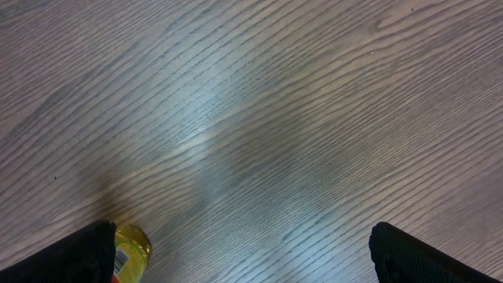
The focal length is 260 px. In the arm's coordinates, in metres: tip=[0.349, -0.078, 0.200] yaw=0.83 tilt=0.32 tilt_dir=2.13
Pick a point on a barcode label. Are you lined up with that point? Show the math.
Barcode label: at (121, 255)
Going straight down, the gripper lands at: (234, 148)
Gap right in the image ~ -0.116 m
Gap up in the image ~ -0.102 m
Image right, in the arm's axes = (cos(yaw), sin(yaw)) = (cos(0.83), sin(0.83)) = (0.675, 0.738)
Image up, in the arm's axes = (-sin(yaw), cos(yaw)) = (-0.738, 0.675)
Move = gap right * image right + gap up * image up = -0.116 * (0.675, 0.738) + (-0.102) * (-0.738, 0.675) = (-0.003, -0.154) m
Target = tip + move = (0.349, -0.078) + (-0.003, -0.154) = (0.346, -0.232) m
Length of the move = sqrt((-0.003)**2 + (-0.154)**2) = 0.154 m
Lined up (within 0.02 m)? 0.154 >= 0.02, so no
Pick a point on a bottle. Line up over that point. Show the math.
Bottle: at (134, 247)
Going straight down, the gripper lands at: (234, 148)
Gap right in the image ~ -0.112 m
Gap up in the image ~ -0.105 m
Image right, in the arm's axes = (cos(yaw), sin(yaw)) = (cos(0.83), sin(0.83)) = (0.675, 0.738)
Image up, in the arm's axes = (-sin(yaw), cos(yaw)) = (-0.738, 0.675)
Move = gap right * image right + gap up * image up = -0.112 * (0.675, 0.738) + (-0.105) * (-0.738, 0.675) = (0.002, -0.154) m
Target = tip + move = (0.349, -0.078) + (0.002, -0.154) = (0.351, -0.232) m
Length of the move = sqrt(0.002**2 + (-0.154)**2) = 0.154 m
Lined up before the move (within 0.02 m)? 0.154 >= 0.02, so no
